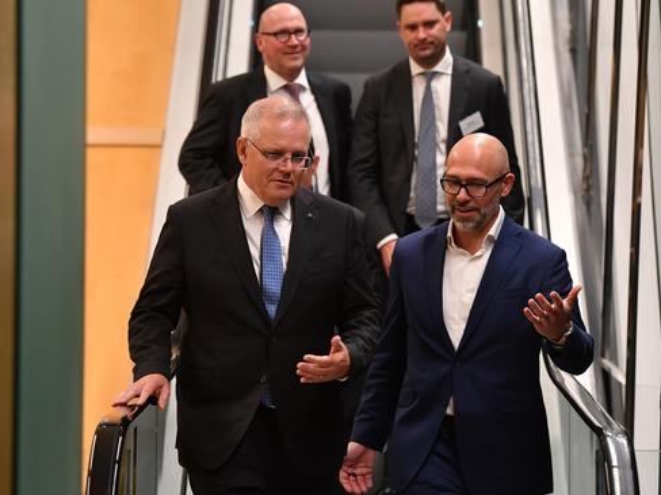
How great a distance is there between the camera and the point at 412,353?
4.38 metres

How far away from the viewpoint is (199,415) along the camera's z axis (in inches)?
173

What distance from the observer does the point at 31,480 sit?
4.31 meters

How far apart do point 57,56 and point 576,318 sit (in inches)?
71.6

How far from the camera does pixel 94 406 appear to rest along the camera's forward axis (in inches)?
354

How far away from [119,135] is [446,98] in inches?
134

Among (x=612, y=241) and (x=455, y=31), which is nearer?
(x=612, y=241)

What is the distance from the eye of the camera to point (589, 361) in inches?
163

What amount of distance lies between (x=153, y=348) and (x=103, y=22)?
5728 millimetres

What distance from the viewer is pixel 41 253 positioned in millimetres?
4376

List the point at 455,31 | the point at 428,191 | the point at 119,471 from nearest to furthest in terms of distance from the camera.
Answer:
the point at 119,471
the point at 428,191
the point at 455,31

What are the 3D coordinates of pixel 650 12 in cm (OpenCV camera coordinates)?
(141, -103, 647)

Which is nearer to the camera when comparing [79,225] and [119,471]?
[119,471]

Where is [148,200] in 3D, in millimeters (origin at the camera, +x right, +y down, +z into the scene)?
(-1137, -292, 9155)

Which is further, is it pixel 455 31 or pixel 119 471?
pixel 455 31

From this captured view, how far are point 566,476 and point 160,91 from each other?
553 centimetres

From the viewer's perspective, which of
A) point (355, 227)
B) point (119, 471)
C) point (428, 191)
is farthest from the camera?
point (428, 191)

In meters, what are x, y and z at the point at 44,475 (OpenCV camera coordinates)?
(-0.86, 0.69, 4.41)

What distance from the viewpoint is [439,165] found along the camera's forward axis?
20.3ft

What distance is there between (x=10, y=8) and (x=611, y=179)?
3.65 metres

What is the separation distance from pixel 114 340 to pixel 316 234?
15.6 ft

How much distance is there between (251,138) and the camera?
14.3 feet

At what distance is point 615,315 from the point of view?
7.28 meters
